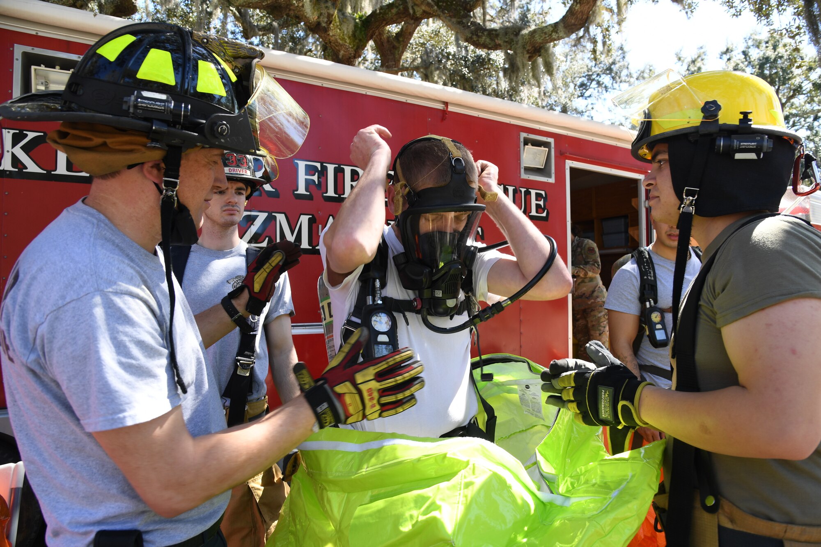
The z-distance from the camera to the suspender strap near column 686, row 452 is 40.2 inches.
The z-distance from the camera to the black elastic cord near column 165, row 232 is 35.4 inches.
The z-distance from the camera to the yellow fire helmet near column 688, row 99 is 42.9 inches.
The z-distance from the camera to the glove with reflective trim near column 361, row 384 is 37.7 inches.
The z-distance from the camera to the scba face mask near column 437, row 234 is 52.3 inches.
